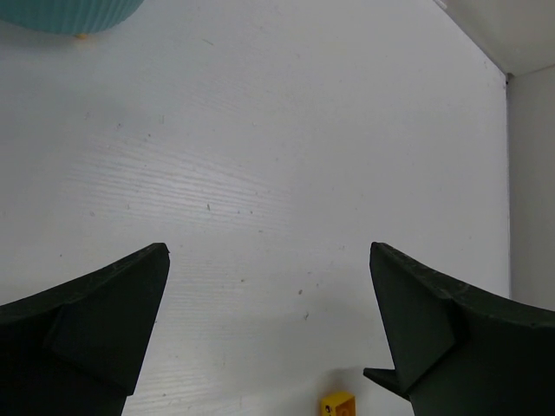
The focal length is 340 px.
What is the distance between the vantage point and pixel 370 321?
1.351ft

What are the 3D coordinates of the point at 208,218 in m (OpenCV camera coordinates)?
(-0.061, 0.005, 0.291)

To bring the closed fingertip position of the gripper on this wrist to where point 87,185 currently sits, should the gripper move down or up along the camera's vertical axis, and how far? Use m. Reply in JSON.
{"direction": "up", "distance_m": 0.035}

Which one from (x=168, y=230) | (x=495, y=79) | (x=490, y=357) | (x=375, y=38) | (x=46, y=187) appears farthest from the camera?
(x=495, y=79)

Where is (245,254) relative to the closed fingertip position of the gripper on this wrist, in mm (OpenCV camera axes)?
(-25, 22, 162)

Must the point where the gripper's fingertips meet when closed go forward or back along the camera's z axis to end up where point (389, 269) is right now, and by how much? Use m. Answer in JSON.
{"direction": "back", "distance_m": 0.027}

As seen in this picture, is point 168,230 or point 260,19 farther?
point 260,19

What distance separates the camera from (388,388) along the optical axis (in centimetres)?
32.0

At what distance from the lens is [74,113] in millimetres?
234

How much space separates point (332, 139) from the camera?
15.44 inches

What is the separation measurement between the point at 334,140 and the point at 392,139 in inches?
4.62

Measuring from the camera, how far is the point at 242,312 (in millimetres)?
305

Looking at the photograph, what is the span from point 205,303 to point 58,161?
152mm

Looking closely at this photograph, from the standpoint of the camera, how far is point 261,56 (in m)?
0.337

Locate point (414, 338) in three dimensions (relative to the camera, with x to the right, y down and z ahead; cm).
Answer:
(4.0, 3.8, 10.2)

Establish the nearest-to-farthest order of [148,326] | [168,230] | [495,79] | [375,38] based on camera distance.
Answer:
[148,326] → [168,230] → [375,38] → [495,79]

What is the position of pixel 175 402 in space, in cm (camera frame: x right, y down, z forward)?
(-8.2, 14.9, 26.3)

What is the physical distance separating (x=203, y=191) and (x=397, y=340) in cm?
21.3

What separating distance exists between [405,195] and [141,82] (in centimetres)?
36.2

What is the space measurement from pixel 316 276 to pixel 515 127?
0.725 m

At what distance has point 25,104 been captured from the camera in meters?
0.218

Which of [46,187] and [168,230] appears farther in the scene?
[168,230]

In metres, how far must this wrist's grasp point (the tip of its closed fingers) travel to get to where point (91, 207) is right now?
0.155

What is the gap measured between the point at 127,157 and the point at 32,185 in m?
0.063

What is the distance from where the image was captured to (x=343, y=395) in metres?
0.355

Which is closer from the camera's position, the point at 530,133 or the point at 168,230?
the point at 168,230

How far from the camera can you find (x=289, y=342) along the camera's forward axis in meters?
0.335
